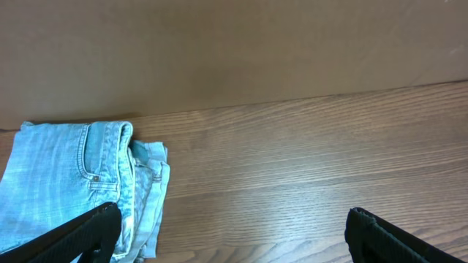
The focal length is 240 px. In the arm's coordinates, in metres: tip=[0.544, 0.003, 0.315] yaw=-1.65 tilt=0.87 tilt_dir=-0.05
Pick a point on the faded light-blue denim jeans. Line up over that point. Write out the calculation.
Faded light-blue denim jeans: pixel (51, 175)
Going straight down, the gripper lands at: (241, 230)
Offset right in the picture ~ -0.314 m
Offset up in the picture ~ 0.080 m
Picture right, in the arm's axes = (cos(yaw), sin(yaw)) = (cos(-1.65), sin(-1.65)) = (-0.079, -0.997)
Picture up, in the arm's axes = (-sin(yaw), cos(yaw)) = (0.997, -0.079)
Move = offset right * picture right + offset up * picture up = -0.314 * (-0.079, -0.997) + 0.080 * (0.997, -0.079) = (0.105, 0.307) m
New position = tip + move = (0.544, 0.003) + (0.105, 0.307) = (0.649, 0.310) m
Distance to move = sqrt(0.105**2 + 0.307**2) = 0.324 m
Lined up before moving (within 0.02 m)? 0.324 >= 0.02, so no
